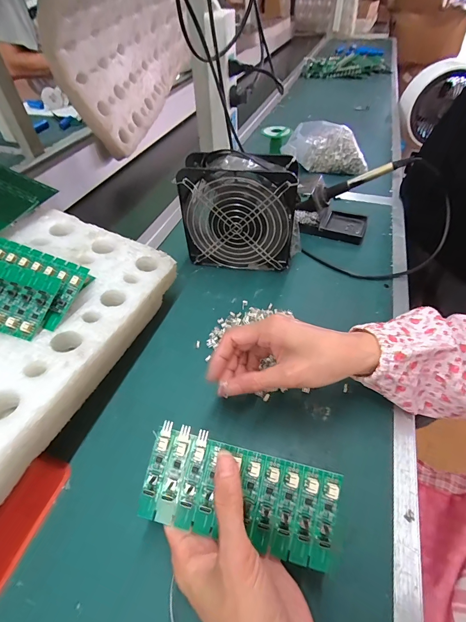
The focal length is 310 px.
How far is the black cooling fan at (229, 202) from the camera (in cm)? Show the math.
Edge pixels: (178, 199), (298, 199)
Physical size: about 16.7 cm
Size in the image = 298 - 178 = 120 px
Distance = focal length * physical size / size in the image = 310 * 16.7 / 120 = 43.1 cm
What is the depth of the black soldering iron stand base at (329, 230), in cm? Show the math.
Edge pixels: (297, 220), (365, 231)
Physical size: about 12.1 cm
Size in the image = sqrt((365 - 297)^2 + (231 - 220)^2) = 69 px
Distance = focal length * physical size / size in the image = 310 * 12.1 / 69 = 54.4 cm
